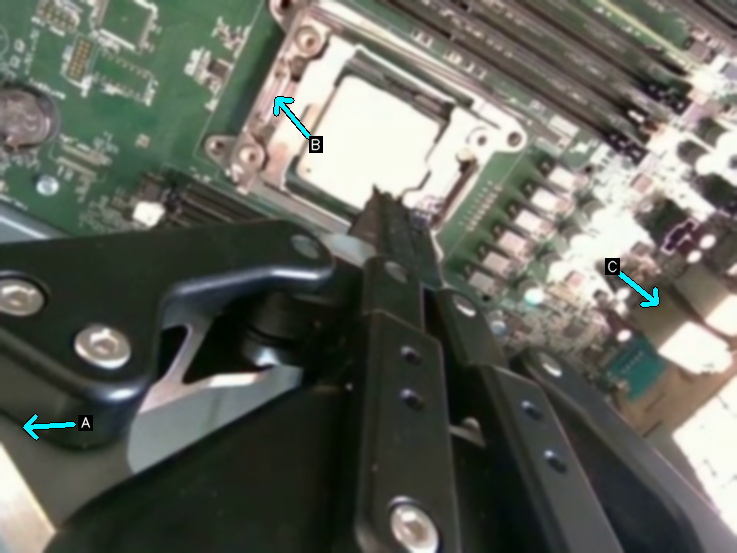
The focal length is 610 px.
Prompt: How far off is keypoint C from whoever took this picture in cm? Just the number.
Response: 25.4

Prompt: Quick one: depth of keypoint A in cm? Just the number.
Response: 6.8

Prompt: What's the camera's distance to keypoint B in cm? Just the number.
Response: 20.9

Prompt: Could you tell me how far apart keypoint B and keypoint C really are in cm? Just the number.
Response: 17.3

